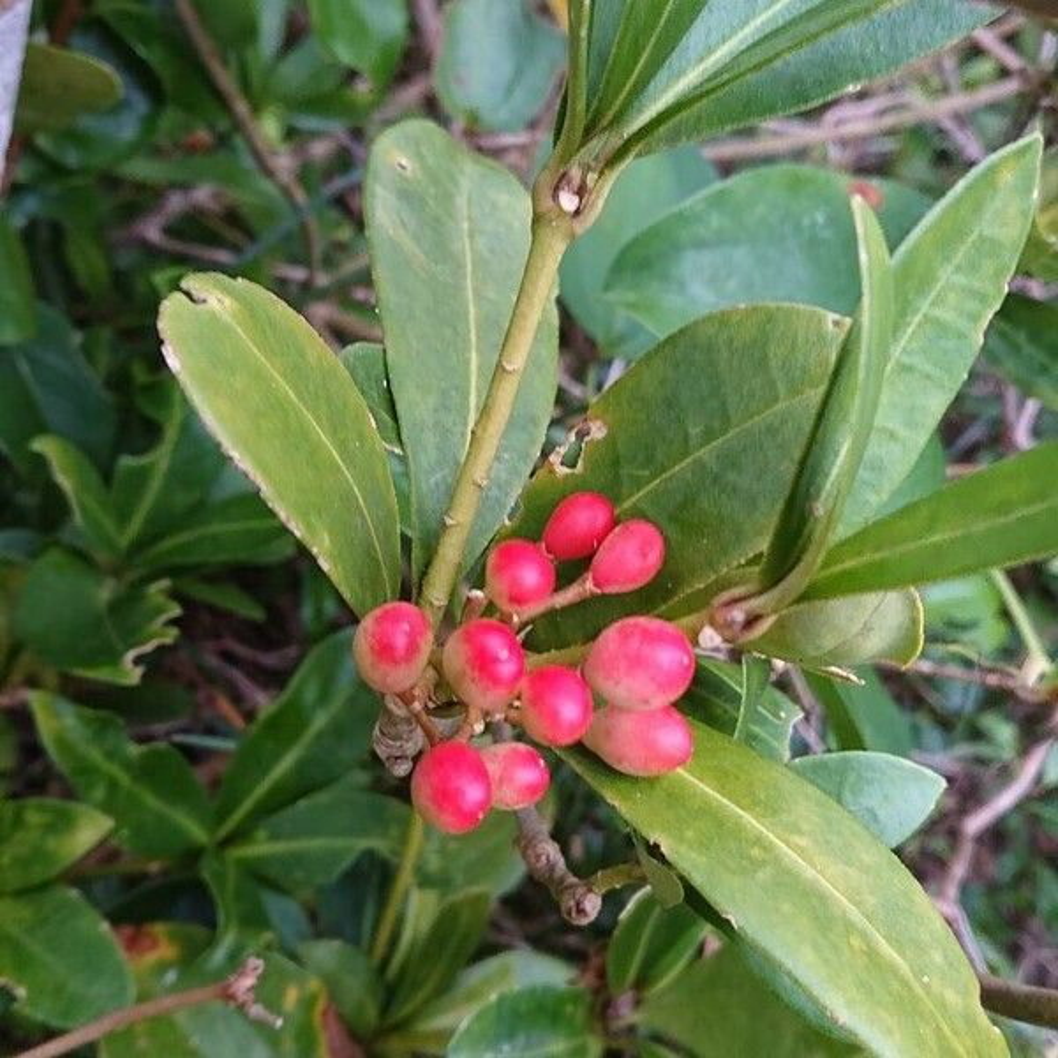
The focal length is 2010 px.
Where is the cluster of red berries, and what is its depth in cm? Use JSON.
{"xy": [547, 690], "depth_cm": 17.7}
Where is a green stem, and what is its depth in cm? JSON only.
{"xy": [496, 406], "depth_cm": 18.2}
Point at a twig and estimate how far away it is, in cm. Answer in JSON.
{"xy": [168, 1004], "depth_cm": 24.5}
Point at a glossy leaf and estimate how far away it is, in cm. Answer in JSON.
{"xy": [461, 344], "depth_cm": 20.9}
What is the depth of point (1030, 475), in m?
0.16
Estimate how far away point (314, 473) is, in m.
0.18
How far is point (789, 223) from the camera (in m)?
0.28
